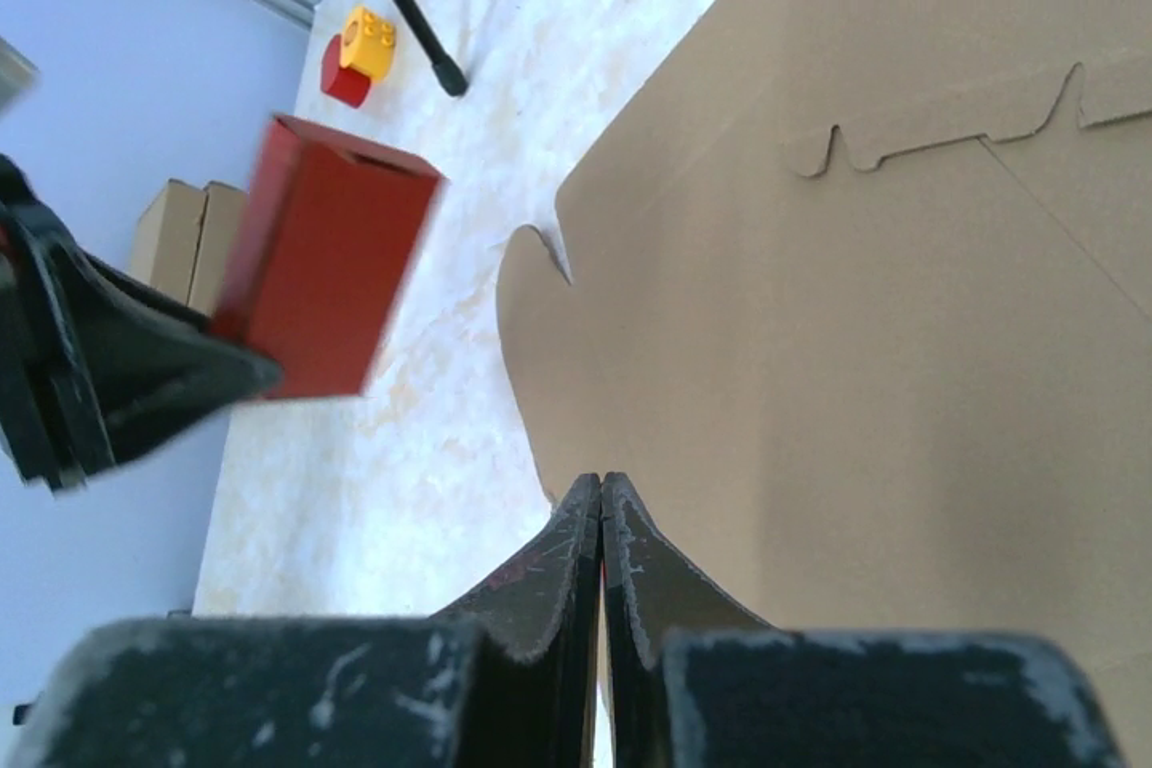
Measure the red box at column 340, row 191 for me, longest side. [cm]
12.3
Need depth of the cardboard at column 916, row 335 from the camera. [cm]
23.6
